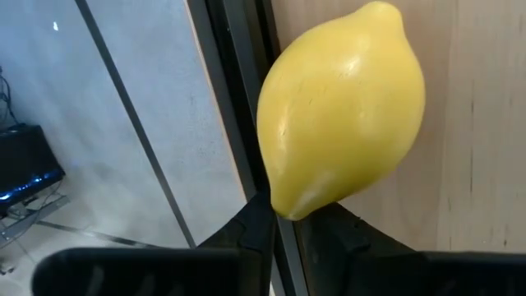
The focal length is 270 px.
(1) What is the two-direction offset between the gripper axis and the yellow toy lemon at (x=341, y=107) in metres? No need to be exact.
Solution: 0.01 m to the right and 0.04 m up, roughly.
